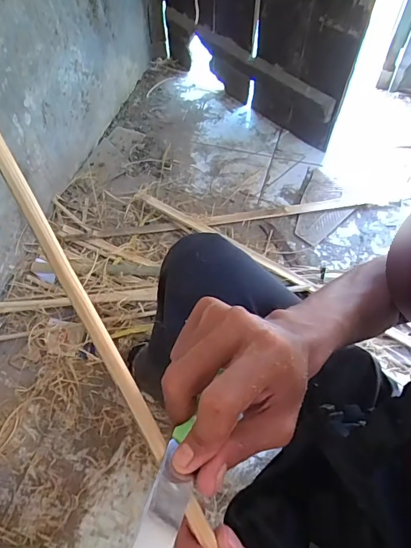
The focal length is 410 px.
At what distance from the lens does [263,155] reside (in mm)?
1418

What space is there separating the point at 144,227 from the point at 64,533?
789 millimetres

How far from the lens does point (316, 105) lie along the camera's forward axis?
1387mm

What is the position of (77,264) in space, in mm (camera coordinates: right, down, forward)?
(-368, -30, 1127)

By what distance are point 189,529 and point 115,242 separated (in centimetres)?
101.5

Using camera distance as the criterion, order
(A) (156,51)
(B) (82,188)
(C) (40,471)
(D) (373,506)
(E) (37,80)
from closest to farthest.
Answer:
(D) (373,506) → (C) (40,471) → (E) (37,80) → (B) (82,188) → (A) (156,51)

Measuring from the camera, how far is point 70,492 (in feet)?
2.85

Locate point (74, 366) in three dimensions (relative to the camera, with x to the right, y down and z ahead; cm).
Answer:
(-32.8, 22.8, 99.1)

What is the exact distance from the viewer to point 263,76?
54.84 inches

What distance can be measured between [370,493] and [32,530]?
75.6 cm

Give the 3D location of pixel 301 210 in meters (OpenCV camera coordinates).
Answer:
(0.286, -0.199, 1.281)

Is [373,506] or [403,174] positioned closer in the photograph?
[373,506]

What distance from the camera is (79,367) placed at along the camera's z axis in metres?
0.99

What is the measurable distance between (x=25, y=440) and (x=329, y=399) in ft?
2.38

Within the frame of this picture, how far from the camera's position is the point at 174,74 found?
5.674 feet

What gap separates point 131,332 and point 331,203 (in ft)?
2.40

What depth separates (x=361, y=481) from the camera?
1.230 ft

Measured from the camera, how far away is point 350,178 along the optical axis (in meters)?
1.37

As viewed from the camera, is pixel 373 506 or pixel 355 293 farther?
pixel 355 293

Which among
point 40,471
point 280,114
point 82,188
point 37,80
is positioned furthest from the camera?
point 280,114

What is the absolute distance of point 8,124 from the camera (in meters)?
0.97

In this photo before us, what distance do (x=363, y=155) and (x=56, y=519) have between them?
4.497 feet

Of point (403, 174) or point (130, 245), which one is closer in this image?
point (130, 245)
